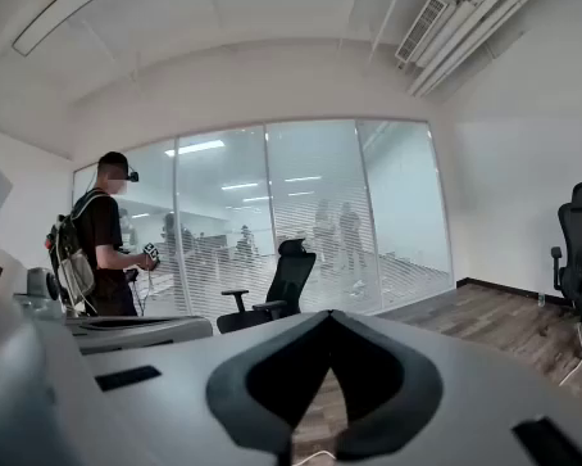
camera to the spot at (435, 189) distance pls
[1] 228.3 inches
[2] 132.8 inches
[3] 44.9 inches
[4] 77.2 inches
4
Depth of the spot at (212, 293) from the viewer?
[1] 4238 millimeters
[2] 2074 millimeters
2
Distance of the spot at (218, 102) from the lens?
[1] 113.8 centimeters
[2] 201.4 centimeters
2
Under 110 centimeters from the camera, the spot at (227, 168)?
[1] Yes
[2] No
2
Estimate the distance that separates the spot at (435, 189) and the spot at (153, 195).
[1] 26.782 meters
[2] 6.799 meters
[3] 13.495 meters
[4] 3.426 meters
4
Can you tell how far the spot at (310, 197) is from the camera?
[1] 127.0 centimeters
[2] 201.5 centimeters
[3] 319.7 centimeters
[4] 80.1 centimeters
2
